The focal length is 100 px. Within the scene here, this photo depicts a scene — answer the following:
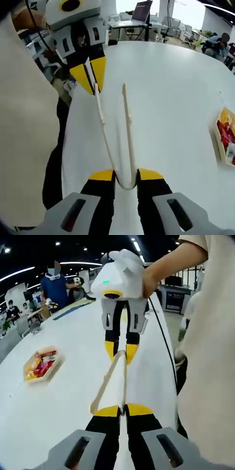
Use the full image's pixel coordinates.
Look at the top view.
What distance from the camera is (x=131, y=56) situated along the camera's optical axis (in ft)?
1.345

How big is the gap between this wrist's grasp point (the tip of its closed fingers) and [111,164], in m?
0.086

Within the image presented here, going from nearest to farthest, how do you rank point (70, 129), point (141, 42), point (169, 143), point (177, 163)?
point (177, 163), point (169, 143), point (70, 129), point (141, 42)

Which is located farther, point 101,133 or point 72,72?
point 101,133

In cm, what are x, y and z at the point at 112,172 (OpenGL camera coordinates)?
(-0.6, -5.4, -9.2)

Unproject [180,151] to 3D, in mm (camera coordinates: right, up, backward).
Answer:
(141, -76, -191)

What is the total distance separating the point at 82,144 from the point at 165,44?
745 millimetres

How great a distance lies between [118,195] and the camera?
0.160 meters

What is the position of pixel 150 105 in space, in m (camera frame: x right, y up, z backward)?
(0.086, 0.033, -0.261)

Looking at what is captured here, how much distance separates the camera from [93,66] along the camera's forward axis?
4.94 inches

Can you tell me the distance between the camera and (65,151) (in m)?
0.214

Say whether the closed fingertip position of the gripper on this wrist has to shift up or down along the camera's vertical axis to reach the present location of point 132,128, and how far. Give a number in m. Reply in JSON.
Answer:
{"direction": "up", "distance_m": 0.034}

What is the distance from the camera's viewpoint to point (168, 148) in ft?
0.654

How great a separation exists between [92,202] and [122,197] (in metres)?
0.152

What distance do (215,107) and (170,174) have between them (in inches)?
11.41

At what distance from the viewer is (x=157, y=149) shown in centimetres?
20.2

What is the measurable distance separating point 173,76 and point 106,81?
0.244 metres

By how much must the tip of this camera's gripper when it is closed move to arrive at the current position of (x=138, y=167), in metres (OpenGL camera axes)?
(0.019, -0.040, -0.062)

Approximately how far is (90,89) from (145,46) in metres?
0.541

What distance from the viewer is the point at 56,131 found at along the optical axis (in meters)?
0.216

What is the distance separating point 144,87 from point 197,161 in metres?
0.252

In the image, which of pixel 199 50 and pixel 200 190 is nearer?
pixel 200 190

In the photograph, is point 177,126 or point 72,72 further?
point 177,126

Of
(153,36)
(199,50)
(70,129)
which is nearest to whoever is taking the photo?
(70,129)

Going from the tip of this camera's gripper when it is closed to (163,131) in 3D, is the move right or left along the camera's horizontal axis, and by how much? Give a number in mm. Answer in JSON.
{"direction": "right", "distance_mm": 85}

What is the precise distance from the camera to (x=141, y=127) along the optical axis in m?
0.231

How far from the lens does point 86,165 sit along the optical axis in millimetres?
195
